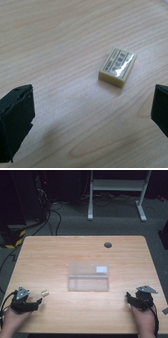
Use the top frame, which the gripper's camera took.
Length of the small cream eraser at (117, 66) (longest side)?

The object referred to as the small cream eraser at (117, 66) is roughly 0.032 m long.

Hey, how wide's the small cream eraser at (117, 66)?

To fit around the small cream eraser at (117, 66), the fingers should spread 0.022 m.

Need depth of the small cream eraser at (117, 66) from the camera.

Measured from the camera, the small cream eraser at (117, 66) is 0.128 m away.

